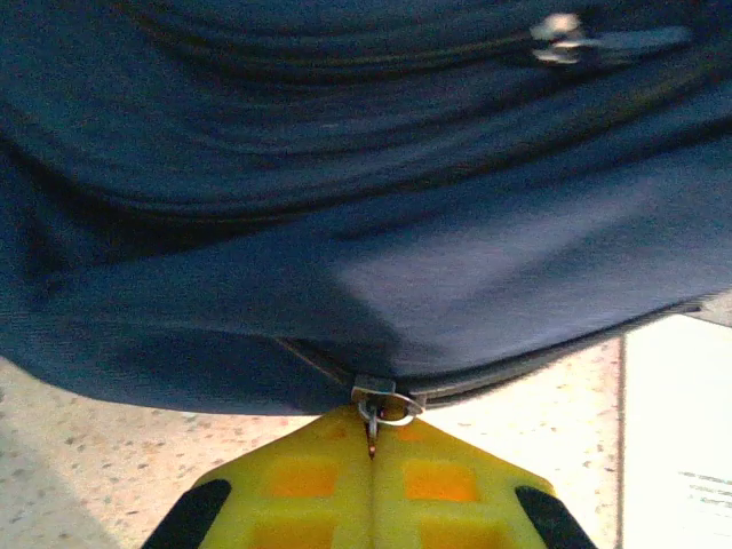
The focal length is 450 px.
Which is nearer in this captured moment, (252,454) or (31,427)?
(252,454)

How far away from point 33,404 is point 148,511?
56mm

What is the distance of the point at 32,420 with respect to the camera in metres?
0.155

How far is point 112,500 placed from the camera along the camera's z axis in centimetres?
15.3

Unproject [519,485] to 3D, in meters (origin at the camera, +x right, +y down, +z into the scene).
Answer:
(0.022, 0.030, 0.063)

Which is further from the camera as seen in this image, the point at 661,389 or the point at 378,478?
the point at 661,389

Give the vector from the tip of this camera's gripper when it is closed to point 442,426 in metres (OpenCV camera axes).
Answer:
(0.031, 0.029, 0.092)

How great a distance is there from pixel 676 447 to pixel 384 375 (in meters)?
0.185

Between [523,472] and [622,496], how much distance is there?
6.67 inches

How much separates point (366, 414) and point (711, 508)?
210mm

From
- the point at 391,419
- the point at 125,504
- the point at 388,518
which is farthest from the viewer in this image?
the point at 125,504

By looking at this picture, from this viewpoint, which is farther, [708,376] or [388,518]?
[708,376]

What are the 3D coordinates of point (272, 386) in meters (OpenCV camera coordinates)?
(-0.025, 0.030, 0.120)

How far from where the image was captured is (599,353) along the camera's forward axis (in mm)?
210

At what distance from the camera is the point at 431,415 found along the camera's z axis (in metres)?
0.186

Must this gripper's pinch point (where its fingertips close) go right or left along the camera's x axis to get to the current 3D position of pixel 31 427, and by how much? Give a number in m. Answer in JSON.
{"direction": "left", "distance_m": 0.118}

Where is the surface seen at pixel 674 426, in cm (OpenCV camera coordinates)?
(14.6, 7.2, 20.9)

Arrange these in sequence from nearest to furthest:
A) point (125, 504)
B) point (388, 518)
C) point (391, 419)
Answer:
point (388, 518)
point (391, 419)
point (125, 504)

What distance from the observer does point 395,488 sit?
6.6 cm

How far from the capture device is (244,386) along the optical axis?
121 millimetres

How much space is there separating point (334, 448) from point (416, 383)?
0.031 metres

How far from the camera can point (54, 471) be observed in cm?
15.2

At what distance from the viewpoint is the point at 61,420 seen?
0.157 metres

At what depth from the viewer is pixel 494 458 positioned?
2.82 inches

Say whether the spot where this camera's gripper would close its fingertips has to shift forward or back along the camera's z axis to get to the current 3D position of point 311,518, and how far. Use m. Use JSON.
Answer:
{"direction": "back", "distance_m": 0.035}

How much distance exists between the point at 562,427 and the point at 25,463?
0.209 m

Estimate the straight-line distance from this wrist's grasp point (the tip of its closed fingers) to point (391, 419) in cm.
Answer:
1.0
